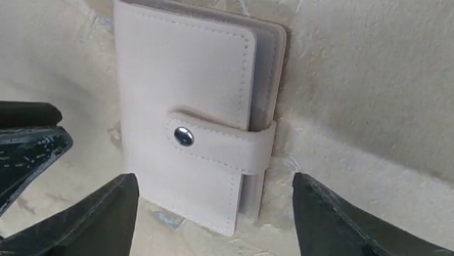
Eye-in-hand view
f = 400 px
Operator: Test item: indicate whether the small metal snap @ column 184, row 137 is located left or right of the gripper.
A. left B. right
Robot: A. left
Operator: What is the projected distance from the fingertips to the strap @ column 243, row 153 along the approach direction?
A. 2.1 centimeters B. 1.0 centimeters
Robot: A. 2.1 centimeters
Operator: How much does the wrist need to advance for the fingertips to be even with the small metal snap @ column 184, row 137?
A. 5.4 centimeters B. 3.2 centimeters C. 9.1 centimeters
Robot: B. 3.2 centimeters
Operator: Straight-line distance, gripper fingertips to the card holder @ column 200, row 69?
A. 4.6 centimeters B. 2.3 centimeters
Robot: A. 4.6 centimeters
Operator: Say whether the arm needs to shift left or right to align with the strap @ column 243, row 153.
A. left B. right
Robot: B. right
